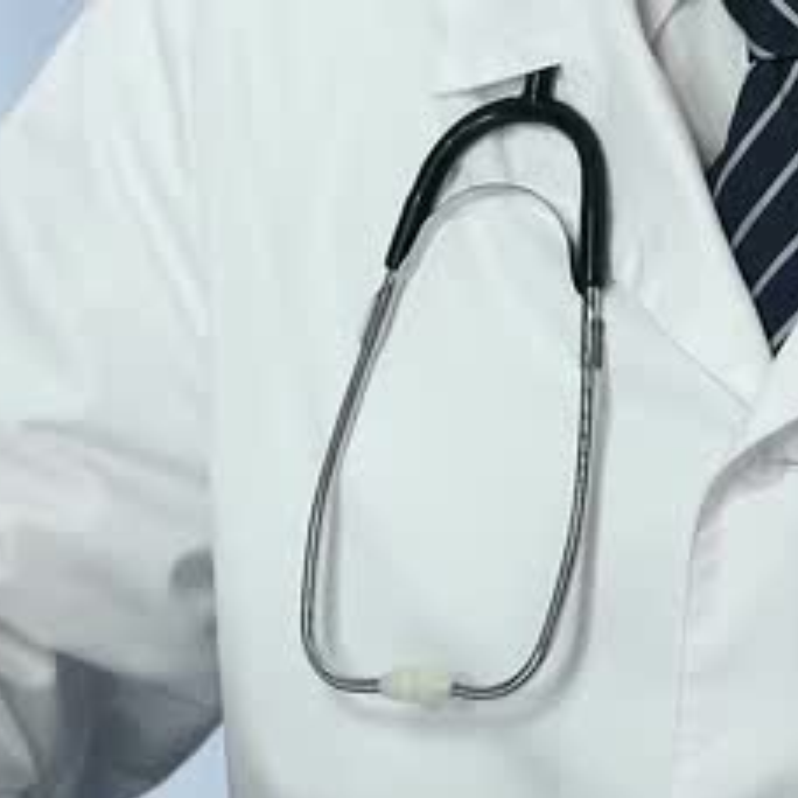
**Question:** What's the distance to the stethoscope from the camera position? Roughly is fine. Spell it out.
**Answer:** six feet

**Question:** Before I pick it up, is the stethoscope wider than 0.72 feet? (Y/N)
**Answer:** N

